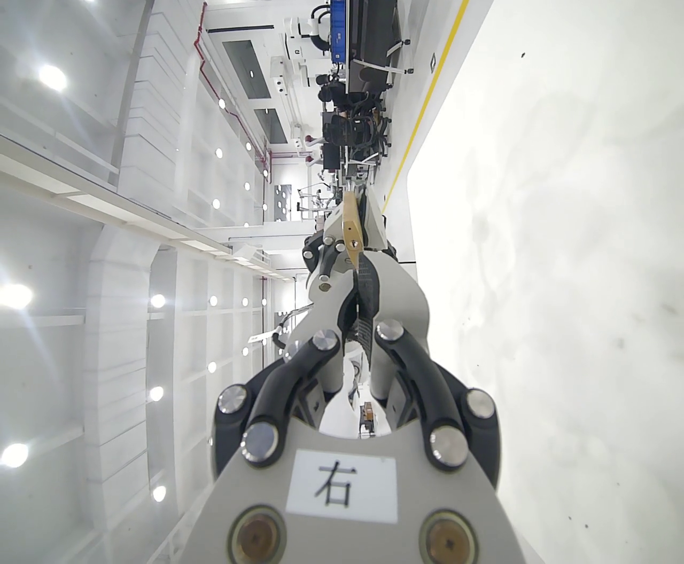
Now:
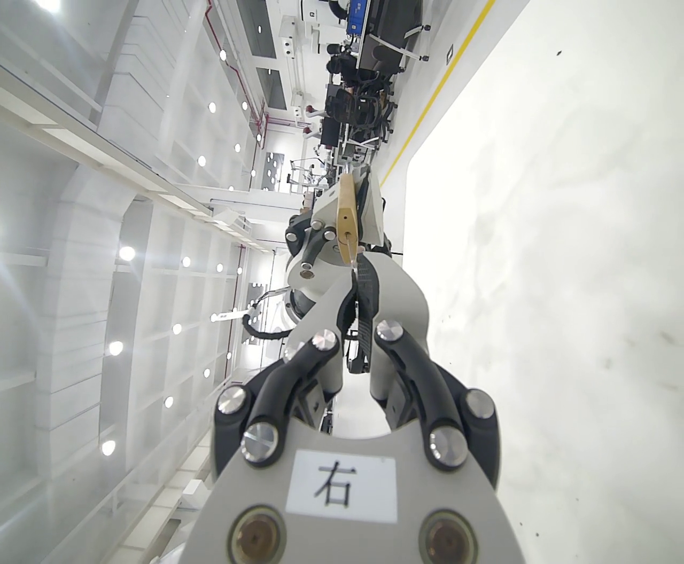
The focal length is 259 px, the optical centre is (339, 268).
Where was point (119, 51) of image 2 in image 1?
[128, 117]
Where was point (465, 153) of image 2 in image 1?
[453, 156]
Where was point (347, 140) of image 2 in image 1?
[348, 161]
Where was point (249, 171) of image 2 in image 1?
[261, 206]
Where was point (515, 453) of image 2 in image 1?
[551, 445]
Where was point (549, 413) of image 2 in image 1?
[575, 398]
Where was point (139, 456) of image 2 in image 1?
[189, 499]
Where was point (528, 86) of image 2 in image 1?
[496, 86]
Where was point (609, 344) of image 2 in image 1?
[616, 319]
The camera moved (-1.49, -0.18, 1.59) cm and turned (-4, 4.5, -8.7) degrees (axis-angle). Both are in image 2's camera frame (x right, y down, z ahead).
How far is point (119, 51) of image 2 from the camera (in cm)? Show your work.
Match in image 1: (128, 117)
Lens distortion: too large to triangulate
Depth ≈ 279.4 cm
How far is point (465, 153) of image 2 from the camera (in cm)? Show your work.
Match in image 1: (453, 156)
Lens distortion: small
With the camera's turn undone = (453, 156) rotated by (4, -4.5, 8.7) degrees = (449, 155)
Parallax in x = 449 − 465 = -16 px
Pixels from centre = 449 − 339 = 110 px
Depth = (focal length × move right − pixels from centre × move ahead) ÷ parallax = (259 × (-1.49) − 110 × 1.59) ÷ (-16) = (-385.91 − 174.9) ÷ (-16) = -560.81 ÷ (-16) = 35.1 cm
